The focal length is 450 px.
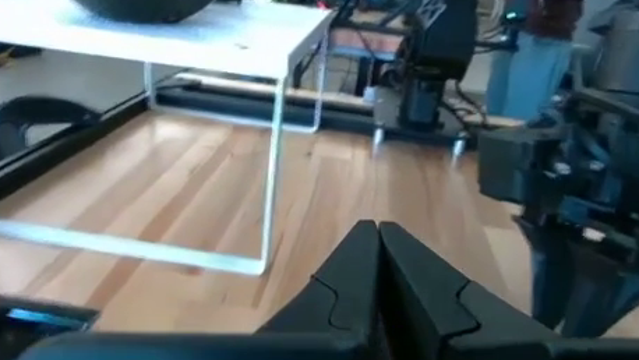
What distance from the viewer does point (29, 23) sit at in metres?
0.28

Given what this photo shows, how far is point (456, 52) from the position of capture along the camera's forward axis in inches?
21.28

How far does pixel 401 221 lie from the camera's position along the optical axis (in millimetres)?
415

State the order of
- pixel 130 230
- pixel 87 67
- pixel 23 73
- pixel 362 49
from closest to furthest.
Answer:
pixel 130 230
pixel 362 49
pixel 23 73
pixel 87 67

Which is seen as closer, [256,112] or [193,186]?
[193,186]

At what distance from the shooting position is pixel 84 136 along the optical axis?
485mm

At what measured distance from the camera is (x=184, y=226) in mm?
373

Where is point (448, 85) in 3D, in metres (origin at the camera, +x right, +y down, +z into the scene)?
(0.179, -0.130, 0.614)

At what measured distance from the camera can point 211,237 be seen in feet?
1.19

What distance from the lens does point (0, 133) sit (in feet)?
1.54

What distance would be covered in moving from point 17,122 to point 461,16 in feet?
1.62

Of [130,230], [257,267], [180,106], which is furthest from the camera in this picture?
[180,106]

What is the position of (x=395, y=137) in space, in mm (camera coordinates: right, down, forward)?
(102, -57, 602)

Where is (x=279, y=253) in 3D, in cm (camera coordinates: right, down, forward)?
(-3.0, 5.6, 35.4)

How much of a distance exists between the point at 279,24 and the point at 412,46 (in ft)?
0.74

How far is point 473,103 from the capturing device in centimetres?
63.1

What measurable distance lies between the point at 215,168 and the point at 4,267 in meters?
0.21

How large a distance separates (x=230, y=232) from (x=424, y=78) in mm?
339

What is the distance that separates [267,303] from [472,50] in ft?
1.32

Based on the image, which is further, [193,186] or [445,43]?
[445,43]

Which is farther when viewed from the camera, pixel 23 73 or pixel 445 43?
pixel 23 73

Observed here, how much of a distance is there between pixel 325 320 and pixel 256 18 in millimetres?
376

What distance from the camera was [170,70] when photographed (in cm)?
69.0
